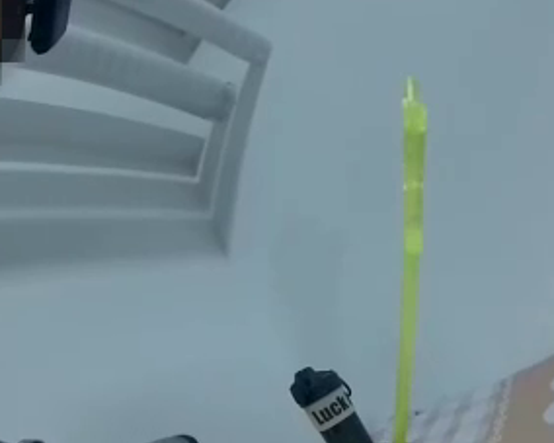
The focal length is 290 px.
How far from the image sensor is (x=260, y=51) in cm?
97.5

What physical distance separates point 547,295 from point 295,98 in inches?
31.12

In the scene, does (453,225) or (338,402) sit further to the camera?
(453,225)

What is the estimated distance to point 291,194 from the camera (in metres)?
0.822

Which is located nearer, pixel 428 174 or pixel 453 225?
pixel 453 225

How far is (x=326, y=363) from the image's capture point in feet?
2.254

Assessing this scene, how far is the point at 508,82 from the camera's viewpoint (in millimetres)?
443

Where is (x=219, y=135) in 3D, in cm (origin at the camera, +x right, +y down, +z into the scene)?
(-20.8, -30.2, 112.4)

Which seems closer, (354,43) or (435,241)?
(435,241)

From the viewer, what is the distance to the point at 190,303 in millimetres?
863

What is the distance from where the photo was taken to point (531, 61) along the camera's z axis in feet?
1.355

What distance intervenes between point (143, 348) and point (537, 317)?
0.875 m

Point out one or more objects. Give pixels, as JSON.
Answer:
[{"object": "thin yellow-green star stick", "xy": [408, 315]}]

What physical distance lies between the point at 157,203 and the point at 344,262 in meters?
0.689

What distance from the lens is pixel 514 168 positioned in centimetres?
41.9

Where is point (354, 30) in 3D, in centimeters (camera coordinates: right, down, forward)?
(16.1, -50.7, 73.6)

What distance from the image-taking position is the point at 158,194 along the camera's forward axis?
1088mm

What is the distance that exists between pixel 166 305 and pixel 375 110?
722 millimetres
